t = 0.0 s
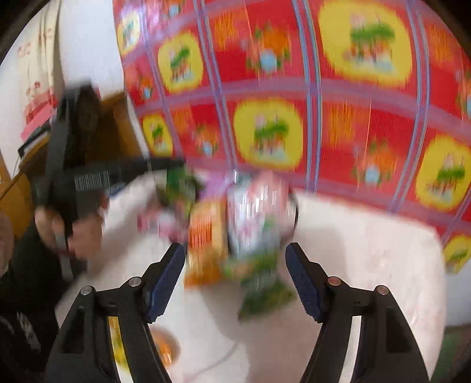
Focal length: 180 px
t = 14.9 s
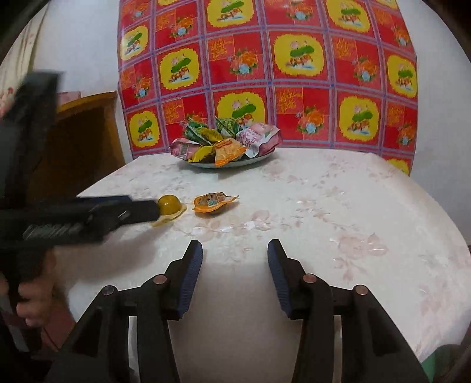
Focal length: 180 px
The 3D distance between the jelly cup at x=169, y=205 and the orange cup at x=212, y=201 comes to 1.9 inches.
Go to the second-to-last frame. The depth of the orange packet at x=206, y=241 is 6.4 inches.
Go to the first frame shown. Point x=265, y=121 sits 9.8 inches from the camera.
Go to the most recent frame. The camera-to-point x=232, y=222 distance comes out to 6.6 inches.
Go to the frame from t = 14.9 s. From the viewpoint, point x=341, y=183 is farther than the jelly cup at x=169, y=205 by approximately 1.3 inches.
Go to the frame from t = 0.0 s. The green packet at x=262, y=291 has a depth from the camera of 5.6 inches.
